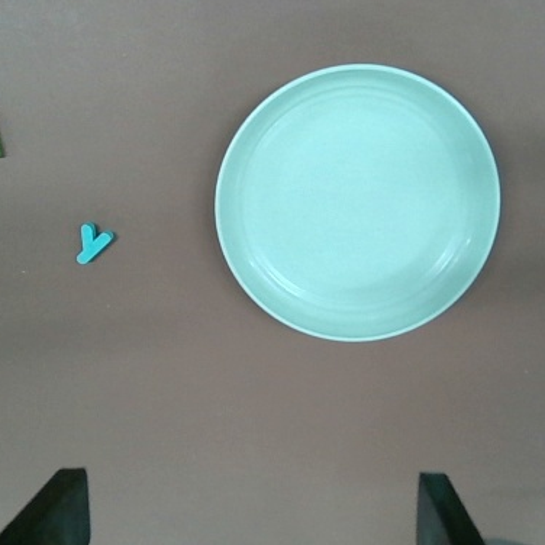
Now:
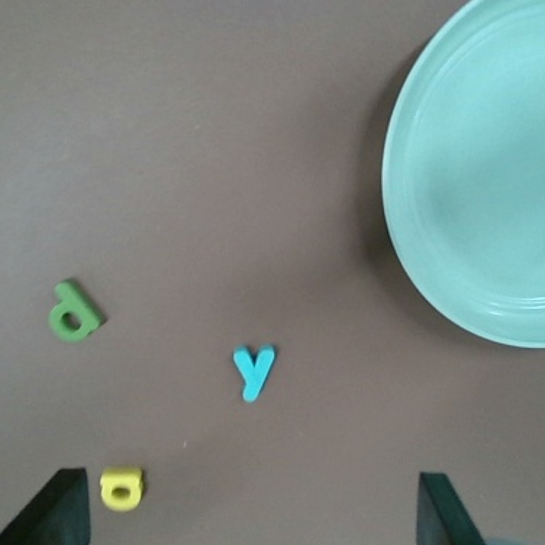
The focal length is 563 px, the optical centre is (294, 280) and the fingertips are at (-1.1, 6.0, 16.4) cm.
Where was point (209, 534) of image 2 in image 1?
[15, 343]
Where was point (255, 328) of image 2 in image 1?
[106, 214]
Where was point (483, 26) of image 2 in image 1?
[340, 89]
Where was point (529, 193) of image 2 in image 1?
[332, 220]
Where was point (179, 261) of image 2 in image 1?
[71, 141]
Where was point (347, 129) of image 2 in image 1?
[222, 112]
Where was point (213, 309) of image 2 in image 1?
[82, 186]
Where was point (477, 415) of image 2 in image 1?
[241, 355]
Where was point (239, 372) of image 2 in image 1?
[81, 239]
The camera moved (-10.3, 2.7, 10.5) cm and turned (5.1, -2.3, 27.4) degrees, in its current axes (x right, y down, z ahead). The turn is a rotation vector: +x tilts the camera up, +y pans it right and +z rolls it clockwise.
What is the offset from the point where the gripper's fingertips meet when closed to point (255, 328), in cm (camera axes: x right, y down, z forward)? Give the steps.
In image 1: (106, 214)
Lens distortion: small
Corrected for the turn = (106, 214) rotated by (-5.1, 2.3, -27.4) degrees = (132, 350)
Disparity in x = 132 - 255 = -123 px
Pixels from centre = 132 - 294 = -162 px
Depth = (focal length × move right - pixels from centre × move ahead) / disparity = (563 × (-10.3) - (-162) × 10.5) / (-123) = (-5798.9 - (-1701)) / (-123) = -4097.9 / (-123) = 33.3 cm
Right of the camera = (x - centre x) × depth / focal length = (255 - 294) × 33.3 / 563 = -2.3 cm
Down from the camera = (y - centre y) × depth / focal length = (328 - 280) × 33.3 / 563 = 2.8 cm
Offset = (right, down, depth) - fingertips = (-2.3, 2.8, 33.3) - (-1.1, 6.0, 16.4) = (-1.2, -3.2, 16.9) cm
If I closed now, would that point be between the fingertips? no
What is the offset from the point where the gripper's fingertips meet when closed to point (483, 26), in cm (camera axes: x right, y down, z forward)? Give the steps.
In image 1: (340, 89)
Lens distortion: small
Corrected for the turn = (340, 89) rotated by (-5.1, 2.3, -27.4) degrees = (281, 137)
Disparity in x = 281 - 483 = -202 px
Pixels from centre = 281 - 294 = -13 px
Depth = (focal length × move right - pixels from centre × move ahead) / disparity = (563 × (-10.3) - (-13) × 10.5) / (-202) = (-5798.9 - (-136.5)) / (-202) = -5662.4 / (-202) = 28.0 cm
Right of the camera ≈ 9.5 cm
Down from the camera ≈ -12.8 cm
Offset = (right, down, depth) - fingertips = (9.5, -12.8, 28.0) - (-1.1, 6.0, 16.4) = (10.6, -18.8, 11.6) cm
If I closed now, would that point be between the fingertips? no
